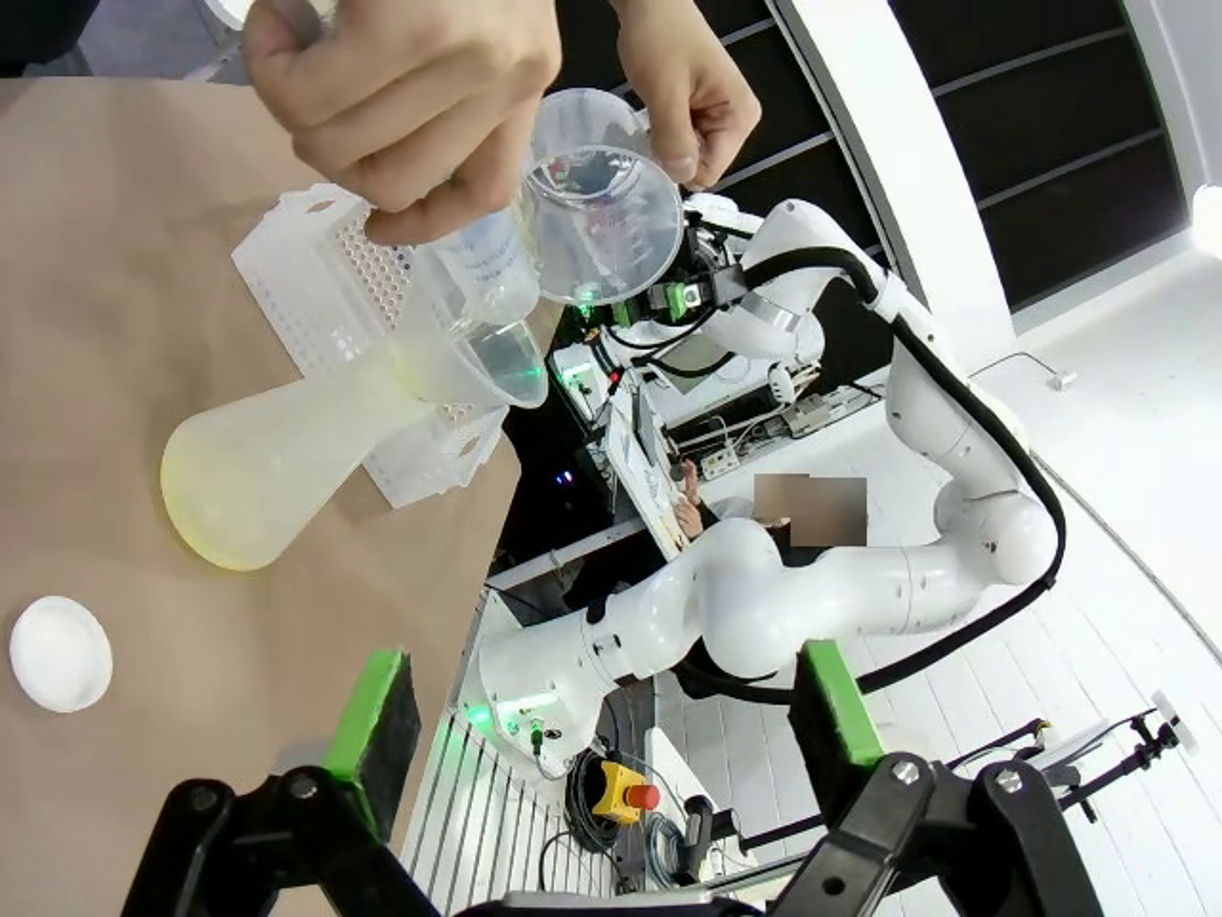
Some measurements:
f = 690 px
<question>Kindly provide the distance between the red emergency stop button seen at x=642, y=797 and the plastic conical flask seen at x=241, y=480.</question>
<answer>The distance of the red emergency stop button seen at x=642, y=797 from the plastic conical flask seen at x=241, y=480 is about 30.6 in.</answer>
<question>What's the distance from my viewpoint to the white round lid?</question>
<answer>The white round lid sits 9.3 in from the camera.</answer>
